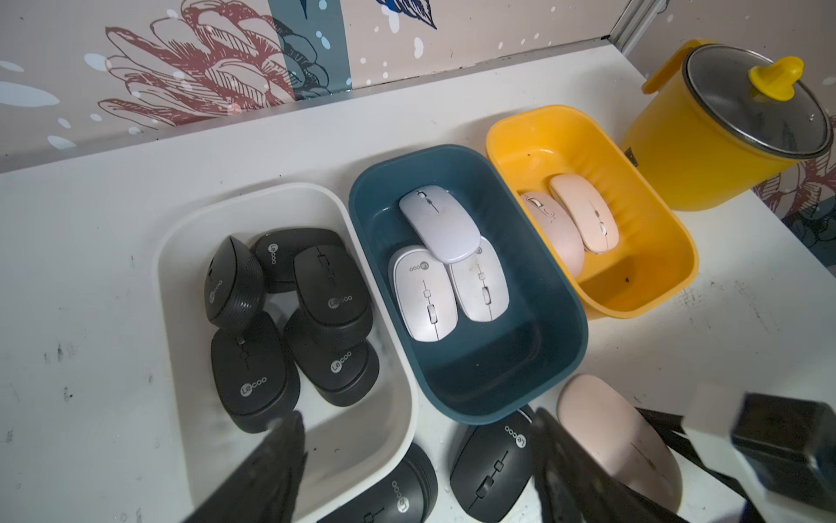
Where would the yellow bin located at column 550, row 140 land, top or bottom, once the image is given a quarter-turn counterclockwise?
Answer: top
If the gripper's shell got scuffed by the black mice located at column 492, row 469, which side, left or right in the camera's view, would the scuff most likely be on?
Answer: right
